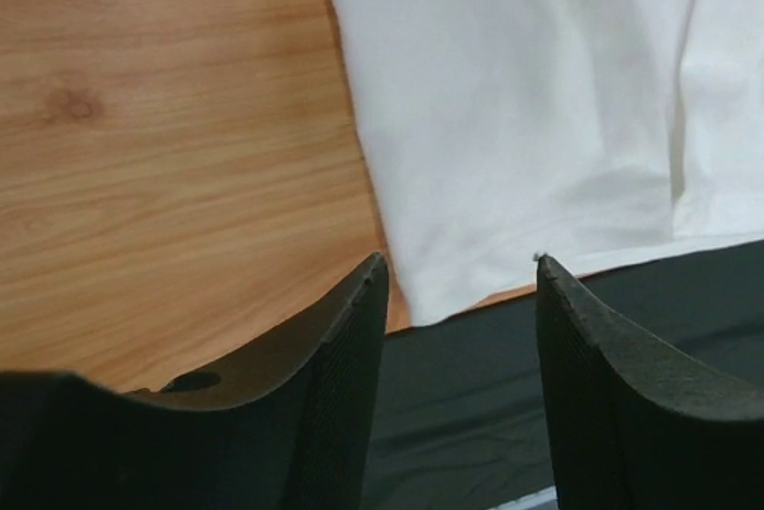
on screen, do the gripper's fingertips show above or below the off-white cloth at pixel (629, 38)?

Below

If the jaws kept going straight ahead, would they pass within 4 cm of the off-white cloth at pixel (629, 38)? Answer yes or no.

No

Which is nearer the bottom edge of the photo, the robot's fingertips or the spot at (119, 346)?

The spot at (119, 346)

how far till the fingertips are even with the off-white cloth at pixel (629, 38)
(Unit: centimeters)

10.9

